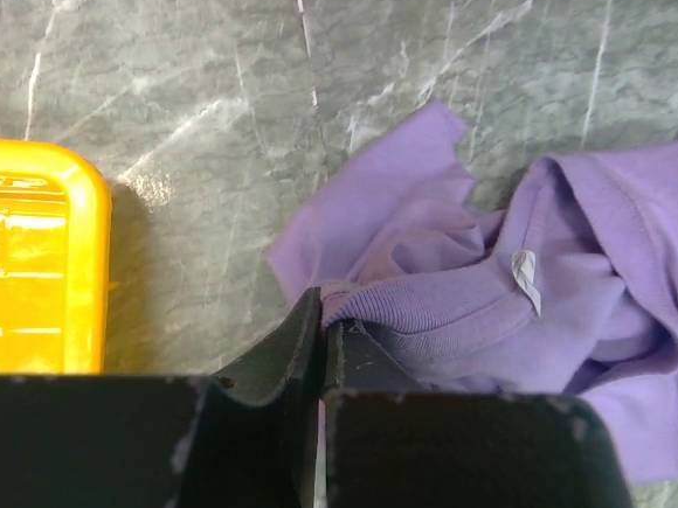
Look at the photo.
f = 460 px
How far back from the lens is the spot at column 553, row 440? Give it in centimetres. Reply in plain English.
3.1 cm or so.
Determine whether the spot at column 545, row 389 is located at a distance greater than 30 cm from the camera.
No.
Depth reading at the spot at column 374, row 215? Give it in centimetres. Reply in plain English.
Its depth is about 22.3 cm.
